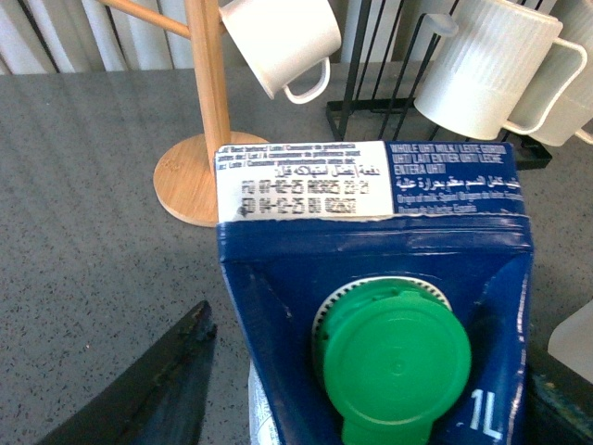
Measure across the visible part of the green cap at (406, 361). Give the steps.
Physical size ≈ 3.0 cm
Edge pixels: (313, 361), (471, 361)
Size in the image = 471 - 313 = 158 px
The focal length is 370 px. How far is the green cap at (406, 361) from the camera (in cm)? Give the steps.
Depth = focal length × physical size / size in the image = 370 × 3.0 / 158 = 7.0 cm
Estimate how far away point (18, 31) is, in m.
0.426
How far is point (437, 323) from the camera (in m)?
0.069
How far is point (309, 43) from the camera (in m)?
0.255
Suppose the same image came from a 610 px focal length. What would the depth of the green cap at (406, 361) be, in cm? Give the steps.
Depth = focal length × physical size / size in the image = 610 × 3.0 / 158 = 11.6 cm
